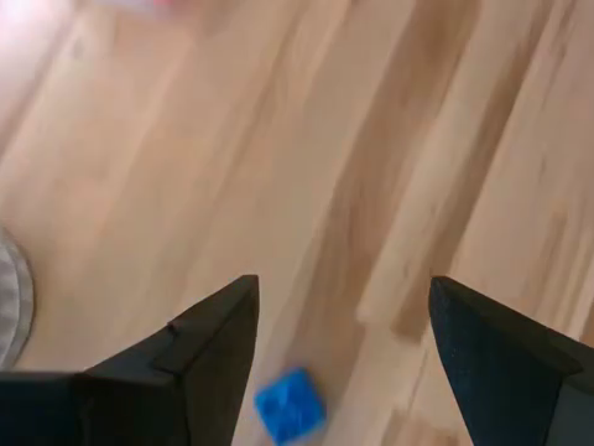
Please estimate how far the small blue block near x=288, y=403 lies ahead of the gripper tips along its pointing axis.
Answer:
Roughly 81 millimeters.
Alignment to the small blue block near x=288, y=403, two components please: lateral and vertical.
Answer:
25 millimeters left; 115 millimeters down.
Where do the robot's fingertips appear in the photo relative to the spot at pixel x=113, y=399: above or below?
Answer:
Above.
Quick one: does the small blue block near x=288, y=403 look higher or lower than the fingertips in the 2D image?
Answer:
Lower.
